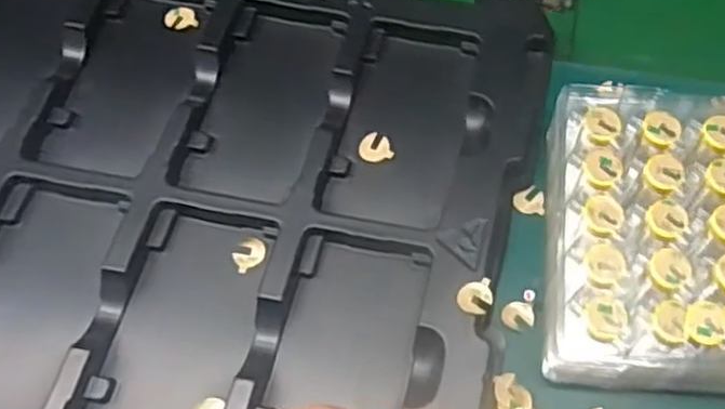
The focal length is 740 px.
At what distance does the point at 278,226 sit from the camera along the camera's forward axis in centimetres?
42.0

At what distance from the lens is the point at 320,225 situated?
1.371 ft

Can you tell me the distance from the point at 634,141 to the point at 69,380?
0.30 m

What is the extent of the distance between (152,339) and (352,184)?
129 mm

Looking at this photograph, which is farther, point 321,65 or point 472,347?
point 321,65

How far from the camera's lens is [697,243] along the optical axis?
34.4 cm

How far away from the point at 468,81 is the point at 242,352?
19.9 cm

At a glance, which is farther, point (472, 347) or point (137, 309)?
point (137, 309)

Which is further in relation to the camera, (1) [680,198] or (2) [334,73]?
(2) [334,73]

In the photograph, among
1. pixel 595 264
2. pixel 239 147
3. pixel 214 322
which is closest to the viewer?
pixel 595 264

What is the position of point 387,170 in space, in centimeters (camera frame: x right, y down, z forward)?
(1.6, -2.0, 43.4)

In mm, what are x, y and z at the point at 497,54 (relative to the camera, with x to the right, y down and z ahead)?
(83, -92, 445)

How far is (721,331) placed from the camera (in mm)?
316

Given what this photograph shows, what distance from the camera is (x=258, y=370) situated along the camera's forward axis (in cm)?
39.9

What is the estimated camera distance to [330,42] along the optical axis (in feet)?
1.55

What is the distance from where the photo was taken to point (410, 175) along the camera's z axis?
429 mm

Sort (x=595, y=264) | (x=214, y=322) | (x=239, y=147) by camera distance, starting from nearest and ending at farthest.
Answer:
(x=595, y=264), (x=214, y=322), (x=239, y=147)

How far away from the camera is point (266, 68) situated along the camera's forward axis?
47.5 centimetres

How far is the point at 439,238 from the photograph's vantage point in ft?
1.32

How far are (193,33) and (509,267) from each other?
0.25 m

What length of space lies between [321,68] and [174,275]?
148 mm

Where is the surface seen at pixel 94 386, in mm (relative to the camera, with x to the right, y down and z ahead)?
(-127, 88, 400)

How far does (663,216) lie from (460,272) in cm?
10.9
